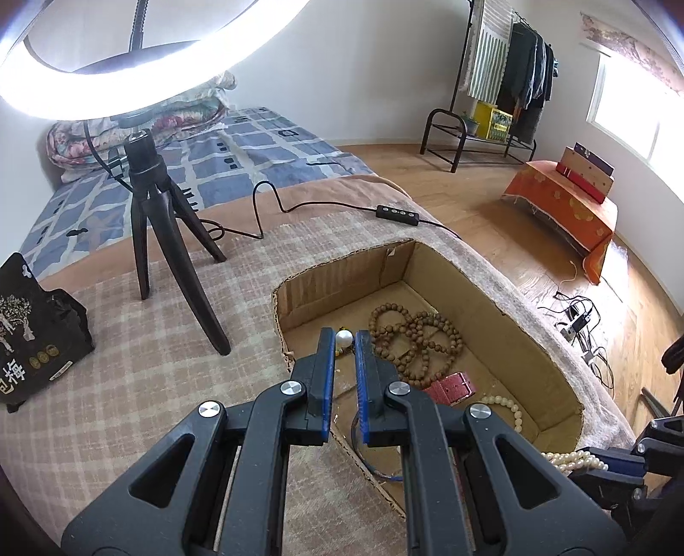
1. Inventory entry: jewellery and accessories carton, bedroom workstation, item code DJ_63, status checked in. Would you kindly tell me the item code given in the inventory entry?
The item code is DJ_63.
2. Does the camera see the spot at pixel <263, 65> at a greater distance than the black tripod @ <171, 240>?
Yes
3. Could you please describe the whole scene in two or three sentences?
A dark two-fingered gripper reaches over an open cardboard box holding beads and other small accessories, on a surface covered with checked fabric. A lit ring light and a black tripod stand nearby, with a blue patterned bed cover behind them. Farther back, clothes hang on a rack in a room with a wooden floor and a bright window.
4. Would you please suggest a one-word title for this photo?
Sorting
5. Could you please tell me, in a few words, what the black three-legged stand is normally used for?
Supporting a camera or light
